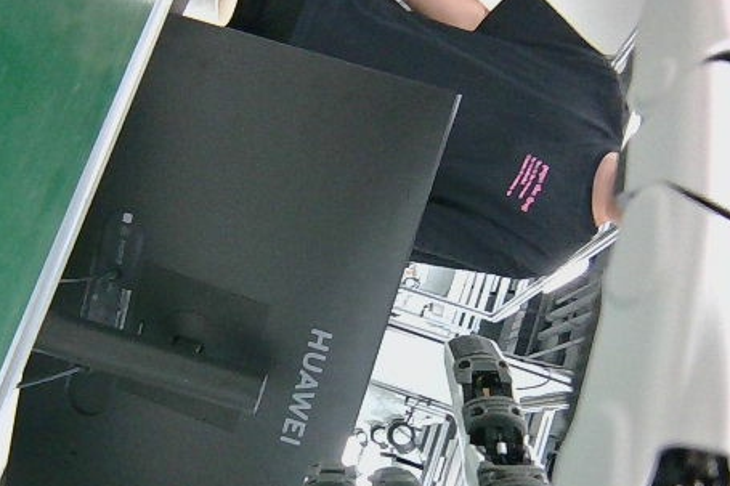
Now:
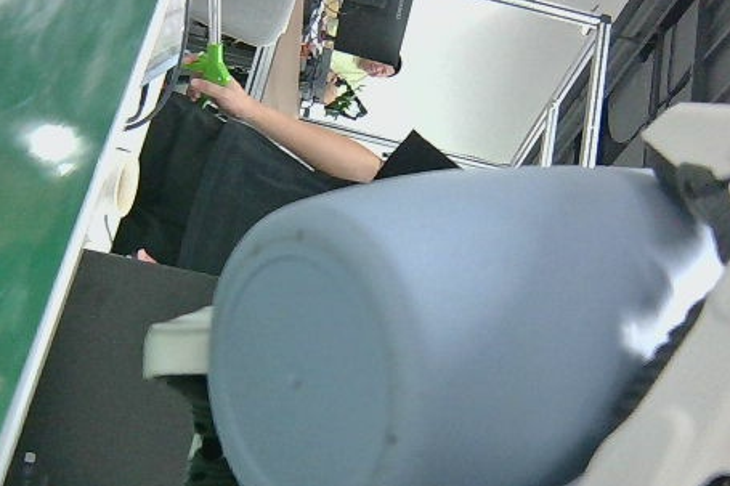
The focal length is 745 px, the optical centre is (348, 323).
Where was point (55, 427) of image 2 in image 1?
[152, 191]
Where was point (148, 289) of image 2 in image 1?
[250, 60]
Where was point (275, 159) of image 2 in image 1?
out of view
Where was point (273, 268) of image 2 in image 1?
out of view
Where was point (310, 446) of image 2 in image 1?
out of view
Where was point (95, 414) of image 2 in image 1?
[191, 181]
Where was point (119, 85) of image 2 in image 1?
out of view
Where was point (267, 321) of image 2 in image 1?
out of view
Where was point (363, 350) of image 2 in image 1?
out of view
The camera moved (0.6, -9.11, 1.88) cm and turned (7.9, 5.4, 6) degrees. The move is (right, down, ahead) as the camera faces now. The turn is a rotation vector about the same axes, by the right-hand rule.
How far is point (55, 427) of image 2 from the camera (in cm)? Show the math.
Match in image 1: (152, 191)
Lens distortion: small
With the camera's turn undone = (152, 191) rotated by (-7.9, -5.4, -6) degrees = (70, 318)
Shift in y = 318 − 427 = -109 px
Pixels from centre = 318 − 323 = -5 px
Depth = (focal length × move down − pixels from centre × move ahead) ÷ shift = (745 × (-9.11) − (-5) × 1.88) ÷ (-109) = (-6786.95 − (-9.4)) ÷ (-109) = -6777.55 ÷ (-109) = 62.2 cm
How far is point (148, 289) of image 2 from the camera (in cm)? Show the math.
Match in image 1: (250, 60)
Lens distortion: small
With the camera's turn undone = (250, 60) rotated by (-7.9, -5.4, -6) degrees = (161, 182)
Shift in y = 182 − 289 = -107 px
Pixels from centre = 182 − 323 = -141 px
Depth = (focal length × move down − pixels from centre × move ahead) ÷ shift = (745 × (-9.11) − (-141) × 1.88) ÷ (-107) = (-6786.95 − (-265.08)) ÷ (-107) = -6521.87 ÷ (-107) = 61.0 cm
